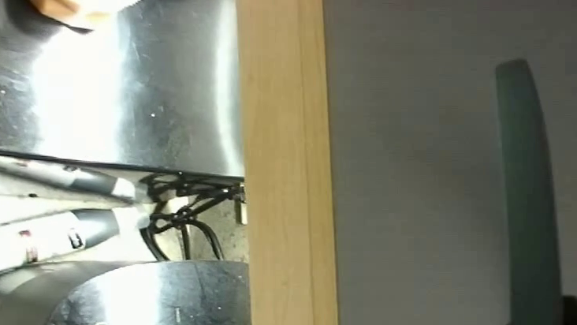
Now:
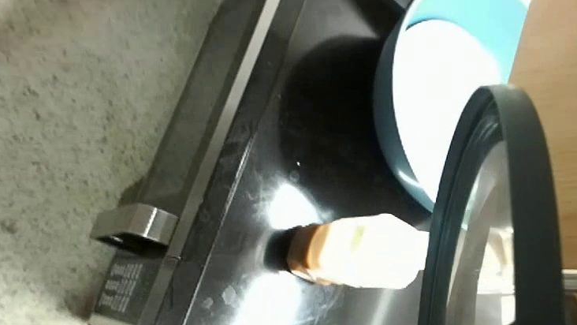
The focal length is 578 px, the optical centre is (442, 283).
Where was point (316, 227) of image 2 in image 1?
out of view
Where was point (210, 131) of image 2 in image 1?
out of view
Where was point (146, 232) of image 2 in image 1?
out of view
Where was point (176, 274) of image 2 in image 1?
out of view
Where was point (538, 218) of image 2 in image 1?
moved
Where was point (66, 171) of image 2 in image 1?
out of view
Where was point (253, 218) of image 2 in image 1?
out of view
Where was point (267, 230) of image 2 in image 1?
out of view
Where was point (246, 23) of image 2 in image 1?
out of view
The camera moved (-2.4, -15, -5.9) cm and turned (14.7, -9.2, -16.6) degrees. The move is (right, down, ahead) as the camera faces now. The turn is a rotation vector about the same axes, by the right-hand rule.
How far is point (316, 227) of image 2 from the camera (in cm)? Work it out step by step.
Same point in image 1: out of view, so can't triangulate
Depth by eye ≈ 61.5 cm
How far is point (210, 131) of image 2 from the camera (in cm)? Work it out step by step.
Same point in image 1: out of view, so can't triangulate
Depth by eye ≈ 61.6 cm
